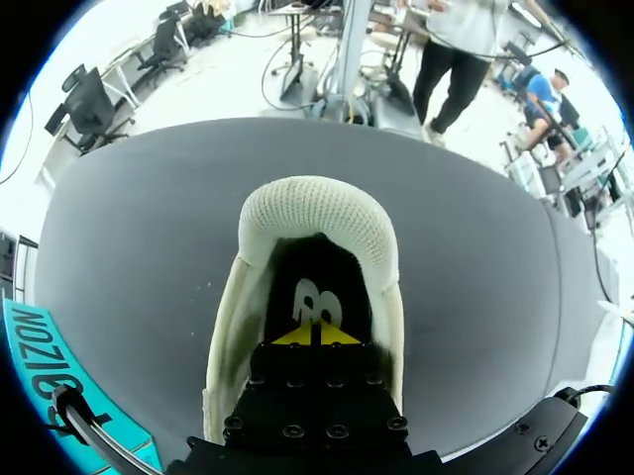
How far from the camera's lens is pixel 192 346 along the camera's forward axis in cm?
13.8

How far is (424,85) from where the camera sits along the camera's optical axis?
0.871 m

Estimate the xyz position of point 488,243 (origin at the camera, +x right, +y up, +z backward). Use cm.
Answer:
(18.5, 0.0, -17.3)

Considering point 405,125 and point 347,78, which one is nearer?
point 347,78

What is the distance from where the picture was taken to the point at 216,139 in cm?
19.8

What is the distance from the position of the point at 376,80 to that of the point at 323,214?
3.841 ft

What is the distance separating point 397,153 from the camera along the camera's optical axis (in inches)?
7.81

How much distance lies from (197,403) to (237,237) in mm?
159

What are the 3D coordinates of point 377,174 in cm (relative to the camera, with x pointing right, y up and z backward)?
(5.7, 6.6, -18.8)

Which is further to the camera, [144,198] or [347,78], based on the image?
[347,78]

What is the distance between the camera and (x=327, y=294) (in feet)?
0.396

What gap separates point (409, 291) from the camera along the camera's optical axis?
158 millimetres

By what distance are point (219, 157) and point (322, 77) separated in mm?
1262

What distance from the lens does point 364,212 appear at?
2.94 inches

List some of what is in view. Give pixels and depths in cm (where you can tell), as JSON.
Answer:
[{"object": "white mesh heel collar", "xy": [317, 223]}, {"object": "black insole", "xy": [319, 294], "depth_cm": 12.1}]

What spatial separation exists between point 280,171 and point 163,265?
0.470 feet

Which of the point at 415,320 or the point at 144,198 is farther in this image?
the point at 144,198

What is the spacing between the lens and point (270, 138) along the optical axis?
7.82 inches
